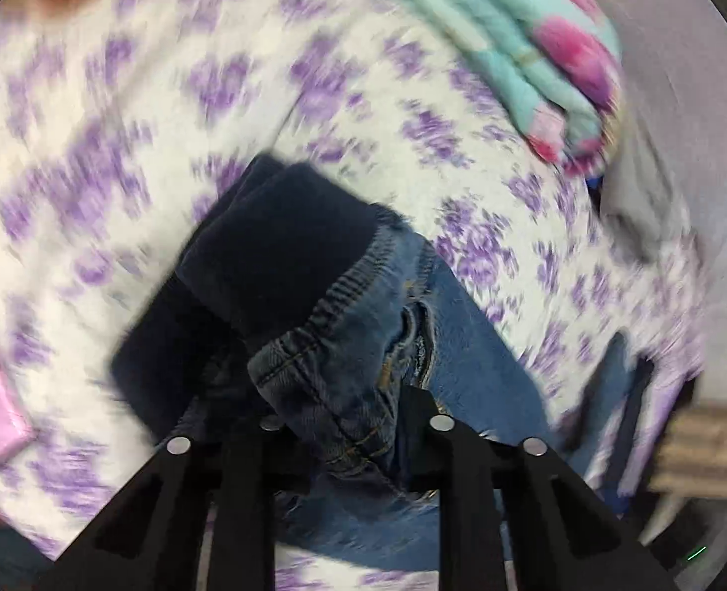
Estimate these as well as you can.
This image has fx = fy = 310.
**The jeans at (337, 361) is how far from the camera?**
About 8 cm

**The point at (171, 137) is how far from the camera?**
About 11 cm

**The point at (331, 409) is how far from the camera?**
About 8 cm

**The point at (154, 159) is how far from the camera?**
About 11 cm

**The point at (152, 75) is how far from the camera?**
About 10 cm

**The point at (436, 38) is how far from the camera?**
About 19 cm

